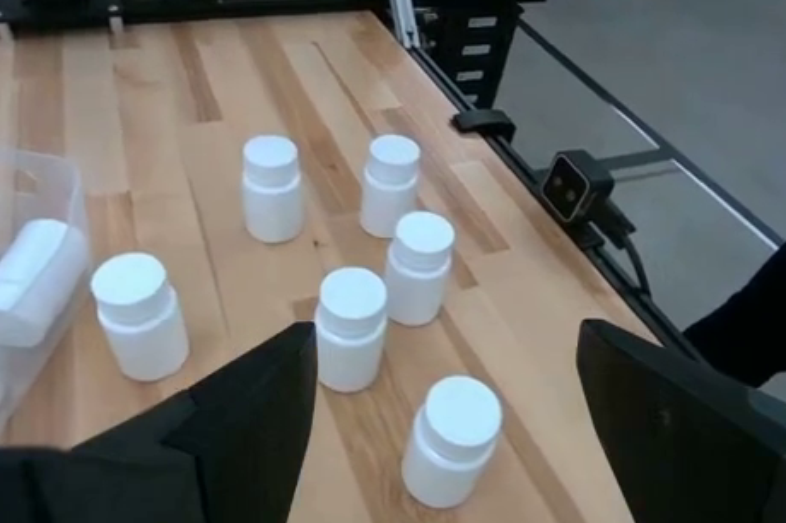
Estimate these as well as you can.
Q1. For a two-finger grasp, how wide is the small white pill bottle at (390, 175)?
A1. 3.8 centimetres

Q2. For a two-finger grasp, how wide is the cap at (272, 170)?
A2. 3.3 centimetres

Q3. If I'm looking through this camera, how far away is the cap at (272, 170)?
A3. 36.5 centimetres

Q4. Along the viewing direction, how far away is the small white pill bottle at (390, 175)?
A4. 38.7 centimetres

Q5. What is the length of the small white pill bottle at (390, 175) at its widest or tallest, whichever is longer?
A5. 7.7 centimetres

